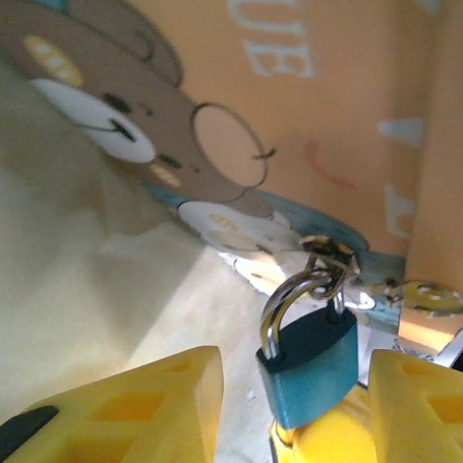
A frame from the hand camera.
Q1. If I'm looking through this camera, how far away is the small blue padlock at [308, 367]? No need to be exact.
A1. 84 mm

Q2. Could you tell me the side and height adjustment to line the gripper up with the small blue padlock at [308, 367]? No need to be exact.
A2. Right: 3 mm, up: 8 mm

